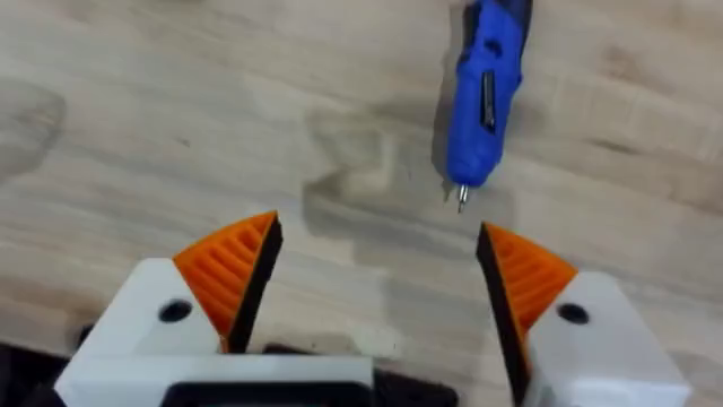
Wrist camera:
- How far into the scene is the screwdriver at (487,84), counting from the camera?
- 32.9 centimeters
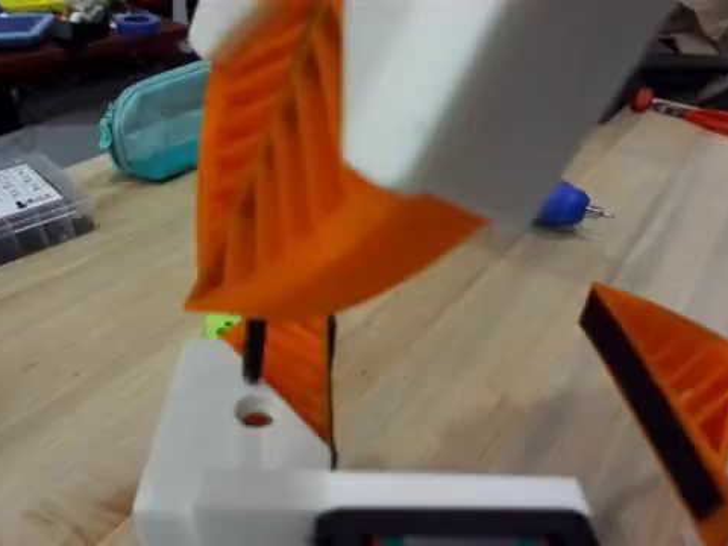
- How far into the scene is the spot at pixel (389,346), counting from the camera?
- 41.4 centimeters
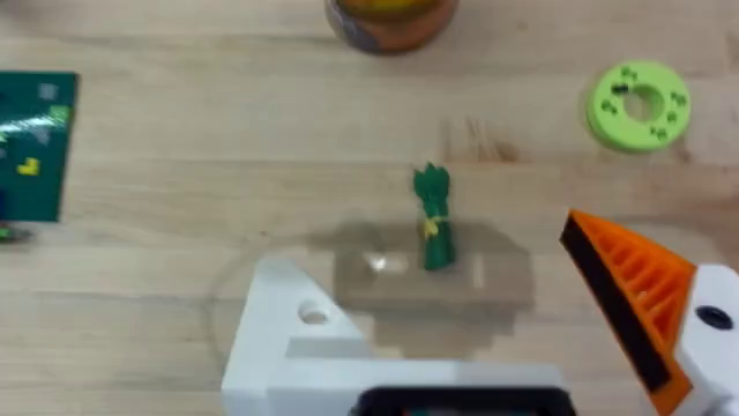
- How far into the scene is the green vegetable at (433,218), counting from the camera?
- 38.9 centimeters
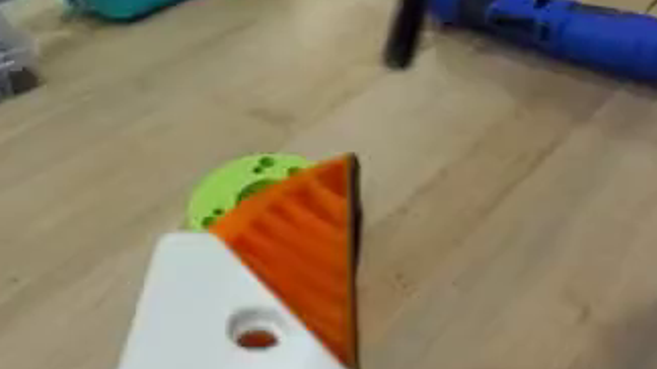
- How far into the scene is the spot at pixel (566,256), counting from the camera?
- 40.5 centimeters
